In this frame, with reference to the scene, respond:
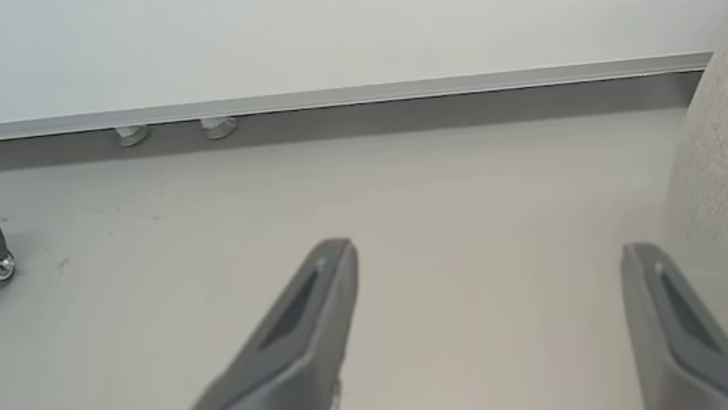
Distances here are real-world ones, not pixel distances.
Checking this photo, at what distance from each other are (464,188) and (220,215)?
245 millimetres

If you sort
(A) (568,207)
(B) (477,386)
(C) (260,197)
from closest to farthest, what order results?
(B) (477,386) < (A) (568,207) < (C) (260,197)

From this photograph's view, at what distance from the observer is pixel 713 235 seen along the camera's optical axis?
0.281m

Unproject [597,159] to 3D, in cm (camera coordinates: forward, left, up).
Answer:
(62.5, -22.8, 4.5)

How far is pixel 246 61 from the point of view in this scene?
25.27 inches

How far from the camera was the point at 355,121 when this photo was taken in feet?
2.448

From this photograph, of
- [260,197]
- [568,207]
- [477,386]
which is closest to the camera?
[477,386]

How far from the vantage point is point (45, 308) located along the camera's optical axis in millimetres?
658

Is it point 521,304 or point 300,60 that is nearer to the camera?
point 521,304

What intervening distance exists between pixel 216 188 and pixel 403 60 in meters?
0.241

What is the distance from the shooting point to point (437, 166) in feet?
2.196

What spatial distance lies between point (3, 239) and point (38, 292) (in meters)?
0.060

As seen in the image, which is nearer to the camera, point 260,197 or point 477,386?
point 477,386

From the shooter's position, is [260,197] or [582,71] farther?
[260,197]

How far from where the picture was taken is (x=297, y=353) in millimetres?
86

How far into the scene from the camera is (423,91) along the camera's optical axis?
64.6cm

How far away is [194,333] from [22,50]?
1.019 ft

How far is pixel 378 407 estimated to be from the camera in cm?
50.8

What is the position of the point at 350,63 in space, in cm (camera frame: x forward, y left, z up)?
(63.2, 1.1, 13.3)

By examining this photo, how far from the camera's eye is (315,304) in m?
0.096

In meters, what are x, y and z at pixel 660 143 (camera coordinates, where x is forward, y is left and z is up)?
(0.621, -0.293, 0.061)

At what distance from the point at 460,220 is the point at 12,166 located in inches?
20.95

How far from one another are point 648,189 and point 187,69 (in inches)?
17.62
